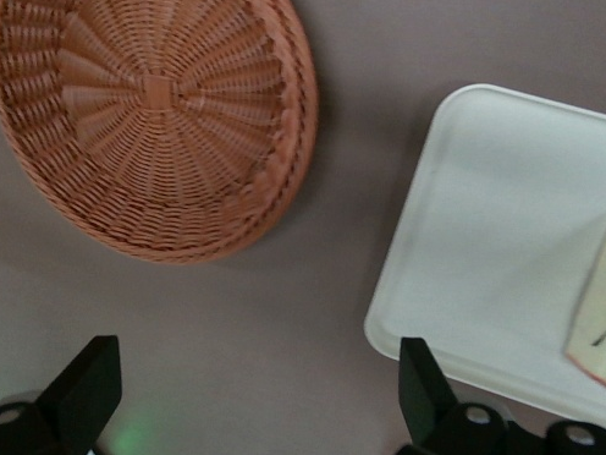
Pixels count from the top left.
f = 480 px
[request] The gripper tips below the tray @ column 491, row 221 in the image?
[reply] yes
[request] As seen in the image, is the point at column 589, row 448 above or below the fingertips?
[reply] below
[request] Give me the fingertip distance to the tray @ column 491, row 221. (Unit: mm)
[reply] 291
